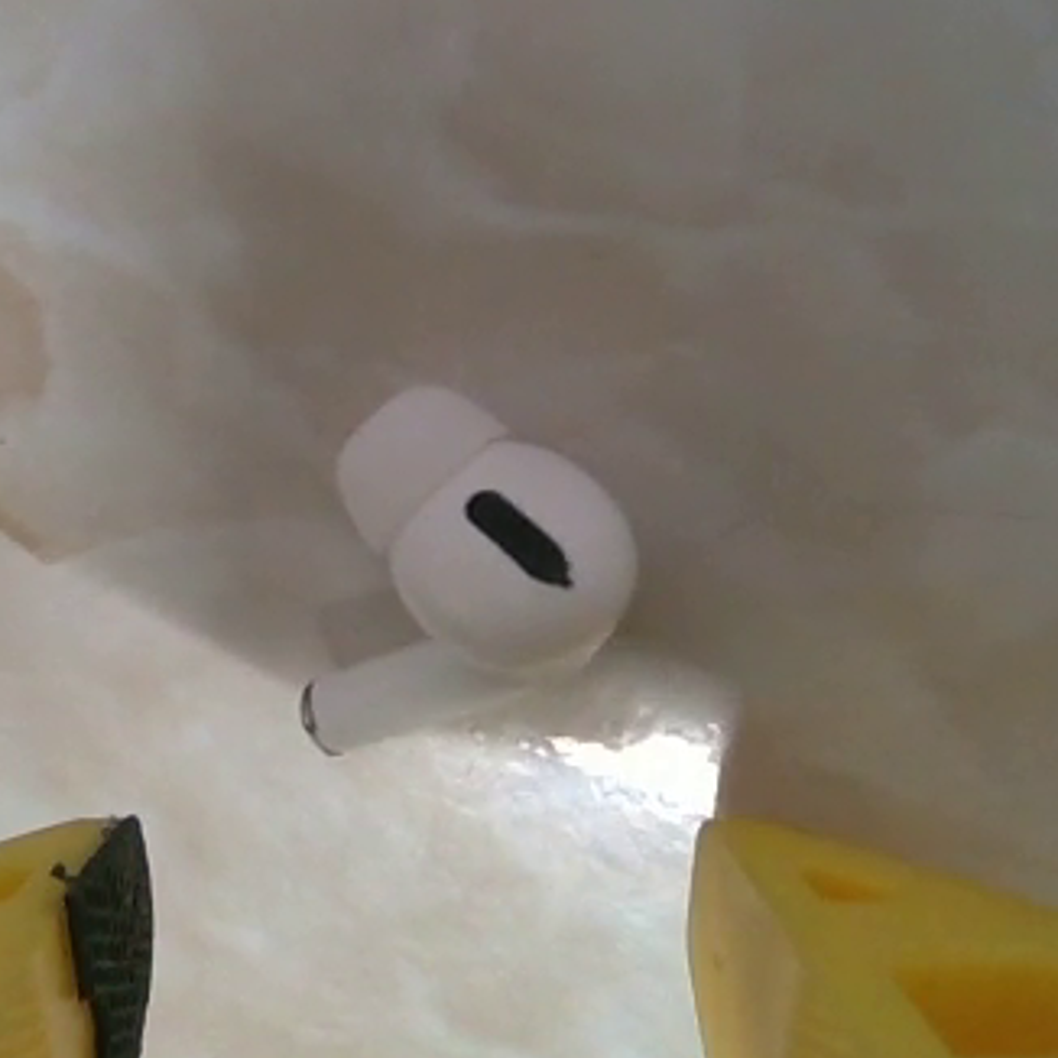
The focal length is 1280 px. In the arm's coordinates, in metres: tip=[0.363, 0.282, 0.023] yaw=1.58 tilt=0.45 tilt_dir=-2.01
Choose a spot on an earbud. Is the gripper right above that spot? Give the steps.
Earbud: at (507, 546)
Going straight down, the gripper lands at: (472, 802)
Offset right in the image: about 0.006 m
Offset up in the image: about 0.027 m
Image right, in the arm's axes = (cos(yaw), sin(yaw)) = (cos(1.58), sin(1.58)) = (-0.009, 1.000)
Image up, in the arm's axes = (-sin(yaw), cos(yaw)) = (-1.000, -0.009)
Move = offset right * image right + offset up * image up = 0.006 * (-0.009, 1.000) + 0.027 * (-1.000, -0.009) = (-0.027, 0.006) m
Goal = tip + move = (0.363, 0.282) + (-0.027, 0.006) = (0.336, 0.288) m
Length of the move = sqrt((-0.027)^2 + 0.006^2) = 0.028 m
Lined up (within 0.02 m)? 0.028 >= 0.02, so no
